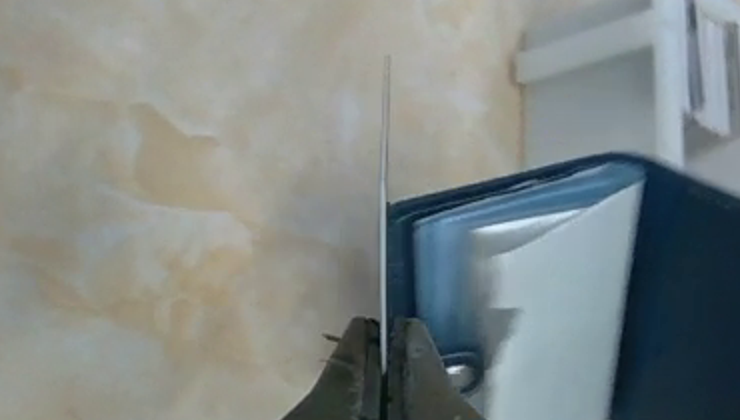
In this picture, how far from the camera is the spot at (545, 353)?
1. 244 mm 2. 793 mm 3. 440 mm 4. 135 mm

1. 244 mm

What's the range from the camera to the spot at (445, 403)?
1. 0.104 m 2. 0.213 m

1. 0.104 m

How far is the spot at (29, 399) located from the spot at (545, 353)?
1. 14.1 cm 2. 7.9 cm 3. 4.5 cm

1. 14.1 cm

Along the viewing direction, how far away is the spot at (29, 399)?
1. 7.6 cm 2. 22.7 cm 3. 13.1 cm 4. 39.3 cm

2. 22.7 cm

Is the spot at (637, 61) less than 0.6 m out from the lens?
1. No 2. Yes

2. Yes

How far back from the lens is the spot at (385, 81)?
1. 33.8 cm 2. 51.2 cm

1. 33.8 cm

